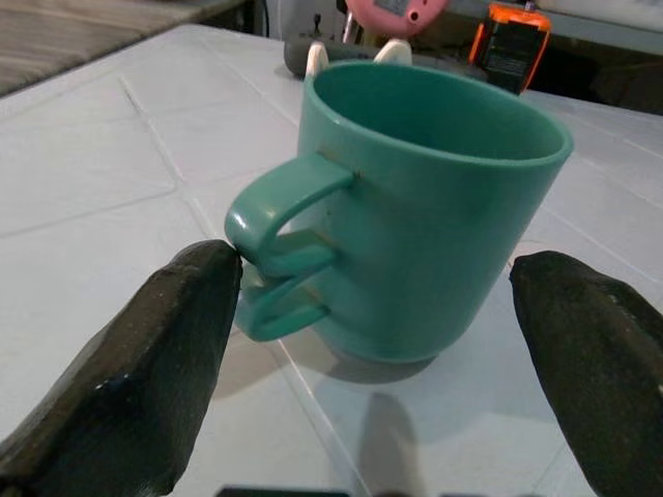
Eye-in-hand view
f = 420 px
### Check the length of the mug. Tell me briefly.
The longest visible dimension of the mug is 0.110m.

